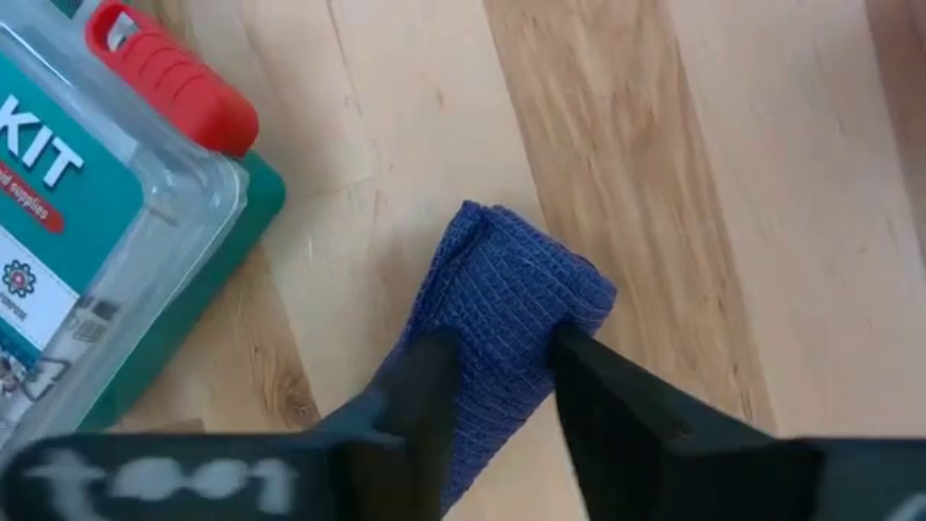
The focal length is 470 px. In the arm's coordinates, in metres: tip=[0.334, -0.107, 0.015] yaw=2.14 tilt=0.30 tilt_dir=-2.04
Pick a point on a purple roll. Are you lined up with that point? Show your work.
Purple roll: at (499, 326)
Where the gripper would land: (510, 344)
Offset right in the picture ≈ -0.002 m
Offset up in the picture ≈ 0.004 m
Picture right, in the arm's axes = (cos(yaw), sin(yaw)) = (cos(2.14), sin(2.14)) = (-0.539, 0.842)
Picture up, in the arm's axes = (-sin(yaw), cos(yaw)) = (-0.842, -0.539)
Move = offset right · picture right + offset up · picture up = -0.002 · (-0.539, 0.842) + 0.004 · (-0.842, -0.539) = (-0.002, -0.004) m
Goal = tip + move = (0.334, -0.107) + (-0.002, -0.004) = (0.332, -0.111) m
Distance to move = √((-0.002)² + (-0.004)²) = 0.004 m
Lined up (within 0.02 m)? 0.004 < 0.02, so yes
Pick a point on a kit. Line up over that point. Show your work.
Kit: at (102, 217)
Where the gripper would land: (510, 344)
Offset right in the picture ≈ -0.093 m
Offset up in the picture ≈ 0.030 m
Picture right, in the arm's axes = (cos(yaw), sin(yaw)) = (cos(2.14), sin(2.14)) = (-0.539, 0.842)
Picture up, in the arm's axes = (-sin(yaw), cos(yaw)) = (-0.842, -0.539)
Move = offset right · picture right + offset up · picture up = -0.093 · (-0.539, 0.842) + 0.030 · (-0.842, -0.539) = (0.025, -0.094) m
Goal = tip + move = (0.334, -0.107) + (0.025, -0.094) = (0.359, -0.201) m
Distance to move = √(0.025² + (-0.094)²) = 0.097 m
Lined up before the move (within 0.02 m)? 0.097 ≥ 0.02, so no
